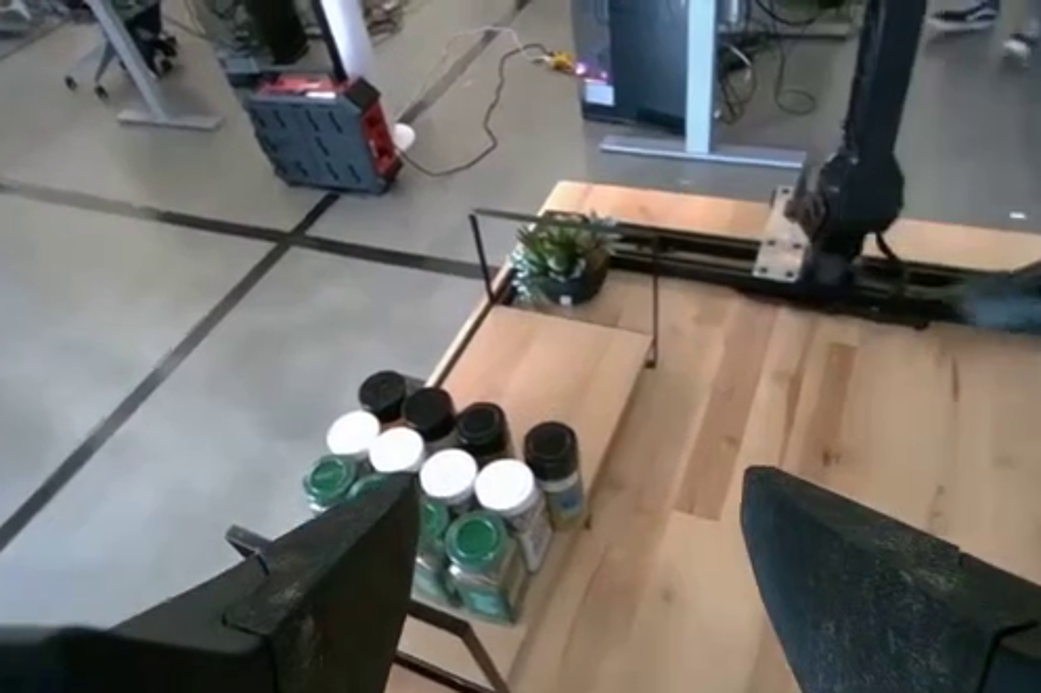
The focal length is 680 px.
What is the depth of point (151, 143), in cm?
324.8
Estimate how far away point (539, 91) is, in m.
3.034
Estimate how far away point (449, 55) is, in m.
3.454
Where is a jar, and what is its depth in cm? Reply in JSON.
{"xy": [510, 493], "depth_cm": 51.0}
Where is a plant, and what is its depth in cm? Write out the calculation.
Pixel: (560, 252)
Edges: (513, 270), (607, 240)
Span in the image = √((607 - 513)² + (270 - 240)²) = 99 px
True span ≈ 11.8 cm
Depth = focal length · true span / span in the image = 680 · 11.8 / 99 = 81.1 cm
